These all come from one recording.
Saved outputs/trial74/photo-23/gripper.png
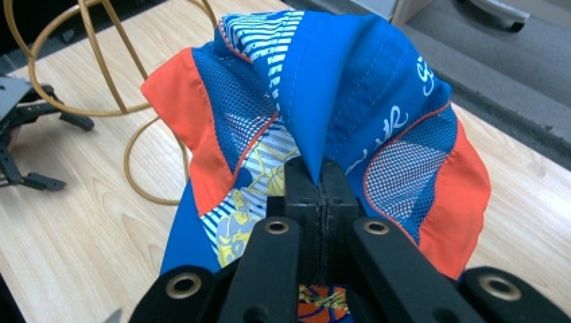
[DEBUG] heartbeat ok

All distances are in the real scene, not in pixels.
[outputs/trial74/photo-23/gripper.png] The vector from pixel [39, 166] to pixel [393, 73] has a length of eighteen inches.
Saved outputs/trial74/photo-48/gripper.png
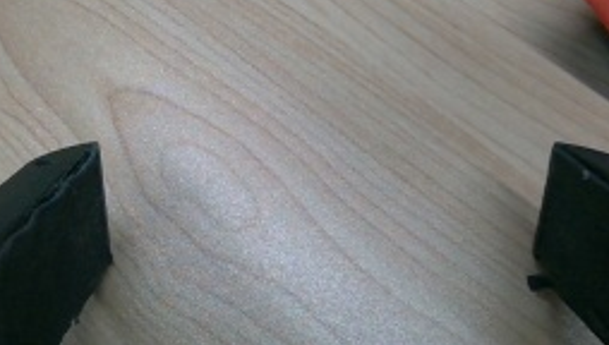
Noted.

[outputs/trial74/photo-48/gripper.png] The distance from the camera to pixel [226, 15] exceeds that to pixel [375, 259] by one inch.
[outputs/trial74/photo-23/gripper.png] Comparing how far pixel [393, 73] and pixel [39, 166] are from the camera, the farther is pixel [39, 166].
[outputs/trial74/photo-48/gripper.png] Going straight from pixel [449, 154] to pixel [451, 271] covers one inch.
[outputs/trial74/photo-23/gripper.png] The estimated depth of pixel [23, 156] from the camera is sixteen inches.
